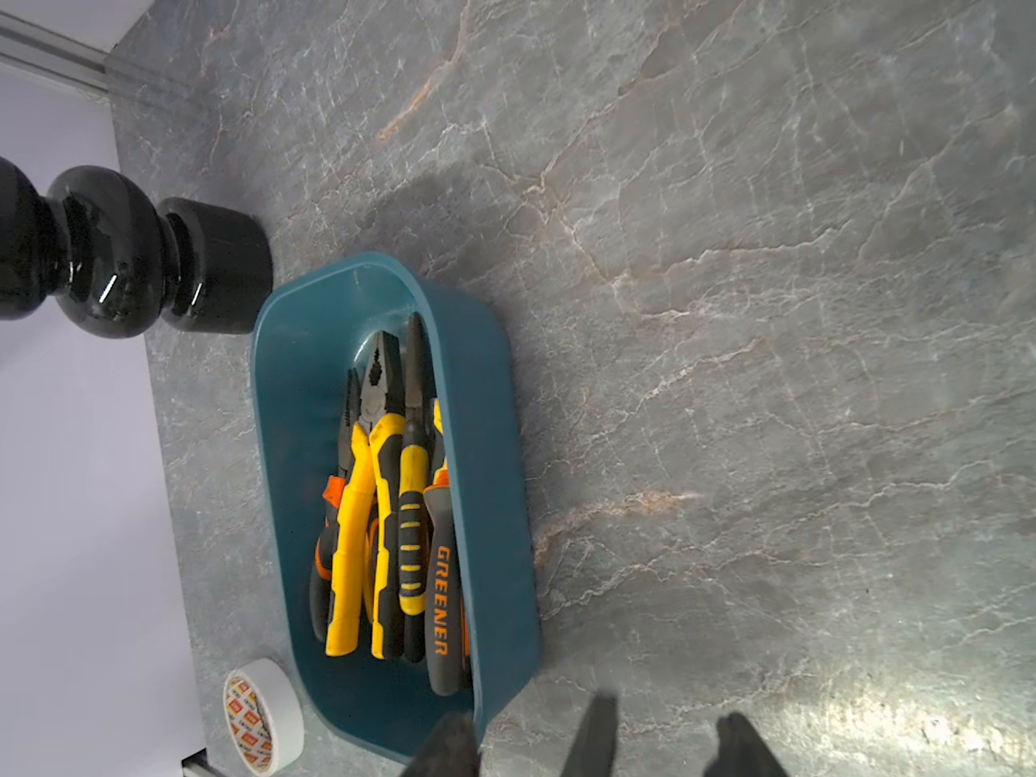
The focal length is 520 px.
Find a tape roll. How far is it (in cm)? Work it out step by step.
Location: (262, 705)
Endpoints: (242, 666), (285, 766)
Size in pixels = √((285 − 242)² + (766 − 666)²) = 109 px
True size ≈ 9.0 cm
Depth = focal length × true size ÷ size in pixels = 520 × 9.0 ÷ 109 = 42.9 cm
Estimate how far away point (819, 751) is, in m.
0.229
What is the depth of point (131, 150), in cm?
51.3
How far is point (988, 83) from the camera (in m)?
0.176
